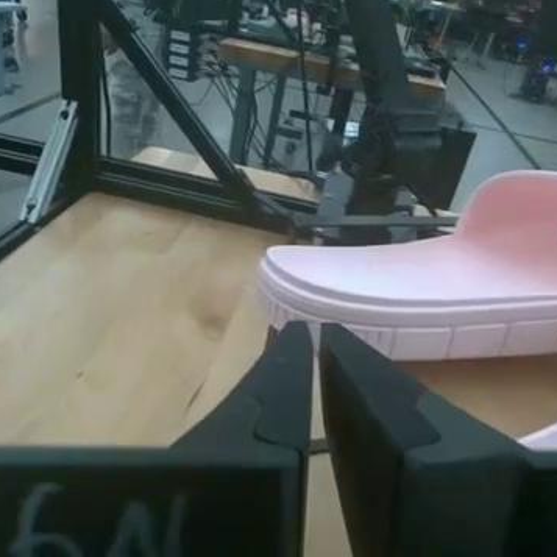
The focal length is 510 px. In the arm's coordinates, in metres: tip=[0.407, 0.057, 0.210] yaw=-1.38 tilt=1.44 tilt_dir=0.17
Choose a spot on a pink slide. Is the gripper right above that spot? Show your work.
Pink slide: at (451, 309)
Going straight down, the gripper lands: below the picture
Error right in the picture ≈ 0.062 m
Error up in the picture ≈ 0.075 m
Picture right, in the arm's axes = (cos(yaw), sin(yaw)) = (cos(-1.38), sin(-1.38)) = (0.190, -0.982)
Picture up, in the arm's axes = (-sin(yaw), cos(yaw)) = (0.982, 0.190)
Move = error right * picture right + error up * picture up = 0.062 * (0.190, -0.982) + 0.075 * (0.982, 0.190) = (0.085, -0.047) m
New position = tip + move = (0.407, 0.057) + (0.085, -0.047) = (0.492, 0.010) m
Distance to move = sqrt(0.085^2 + (-0.047)^2) = 0.097 m
Lined up (within 0.02 m)? 0.097 >= 0.02, so no
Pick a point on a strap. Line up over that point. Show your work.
Strap: at (532, 200)
Going straight down, the gripper lands: below the picture
Error right in the picture ≈ 0.122 m
Error up in the picture ≈ 0.152 m
Picture right, in the arm's axes = (cos(yaw), sin(yaw)) = (cos(-1.38), sin(-1.38)) = (0.190, -0.982)
Picture up, in the arm's axes = (-sin(yaw), cos(yaw)) = (0.982, 0.190)
Move = error right * picture right + error up * picture up = 0.122 * (0.190, -0.982) + 0.152 * (0.982, 0.190) = (0.172, -0.091) m
New position = tip + move = (0.407, 0.057) + (0.172, -0.091) = (0.579, -0.034) m
Distance to move = sqrt(0.172^2 + (-0.091)^2) = 0.195 m
Lined up to begin with (within 0.02 m)? 0.195 >= 0.02, so no
